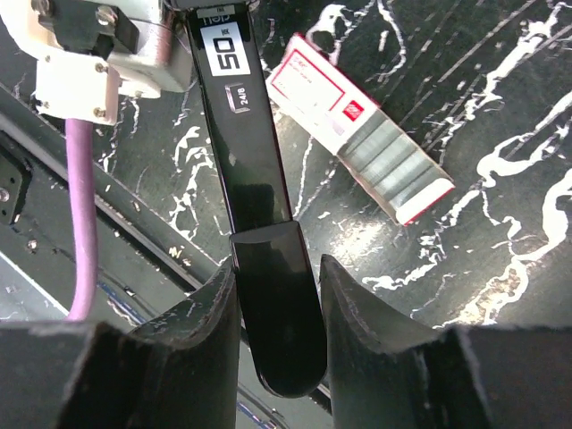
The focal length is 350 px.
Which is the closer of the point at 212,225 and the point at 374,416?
the point at 374,416

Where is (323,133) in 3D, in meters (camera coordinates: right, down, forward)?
(0.021, -0.053, 0.219)

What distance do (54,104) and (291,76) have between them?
142 mm

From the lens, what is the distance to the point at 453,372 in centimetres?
3.9

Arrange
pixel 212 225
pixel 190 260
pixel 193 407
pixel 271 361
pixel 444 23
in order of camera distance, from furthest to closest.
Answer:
pixel 190 260
pixel 212 225
pixel 444 23
pixel 271 361
pixel 193 407

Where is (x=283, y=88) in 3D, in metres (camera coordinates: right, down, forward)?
(-0.004, -0.082, 0.221)

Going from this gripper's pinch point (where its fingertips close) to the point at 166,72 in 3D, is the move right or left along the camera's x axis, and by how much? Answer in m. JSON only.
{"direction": "left", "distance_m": 0.042}

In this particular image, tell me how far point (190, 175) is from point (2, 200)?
216mm

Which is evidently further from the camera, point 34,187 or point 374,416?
point 34,187

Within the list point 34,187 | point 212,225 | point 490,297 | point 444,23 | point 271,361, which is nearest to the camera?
point 271,361

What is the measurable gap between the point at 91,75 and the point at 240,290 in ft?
0.275

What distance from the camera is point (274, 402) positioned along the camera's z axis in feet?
0.998

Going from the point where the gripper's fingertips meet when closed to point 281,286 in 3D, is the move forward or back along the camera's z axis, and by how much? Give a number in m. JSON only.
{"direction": "back", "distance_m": 0.025}

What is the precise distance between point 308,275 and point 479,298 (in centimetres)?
15.6

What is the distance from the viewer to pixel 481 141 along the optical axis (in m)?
0.202

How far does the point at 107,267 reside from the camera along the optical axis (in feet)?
1.071

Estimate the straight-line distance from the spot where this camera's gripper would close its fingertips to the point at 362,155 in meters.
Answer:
0.103

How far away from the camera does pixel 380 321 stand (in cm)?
7.8

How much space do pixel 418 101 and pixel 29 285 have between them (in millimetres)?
415

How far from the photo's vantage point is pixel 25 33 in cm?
10.8

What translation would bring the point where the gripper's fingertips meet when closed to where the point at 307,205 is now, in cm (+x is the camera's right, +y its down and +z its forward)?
(1.5, -2.9, 9.8)

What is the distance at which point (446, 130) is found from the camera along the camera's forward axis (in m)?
0.206

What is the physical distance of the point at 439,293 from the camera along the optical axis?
233 mm

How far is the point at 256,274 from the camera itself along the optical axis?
0.124m

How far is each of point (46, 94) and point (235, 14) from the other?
0.069 metres

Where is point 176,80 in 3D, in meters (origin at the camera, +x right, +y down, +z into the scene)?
(-0.044, -0.054, 0.137)
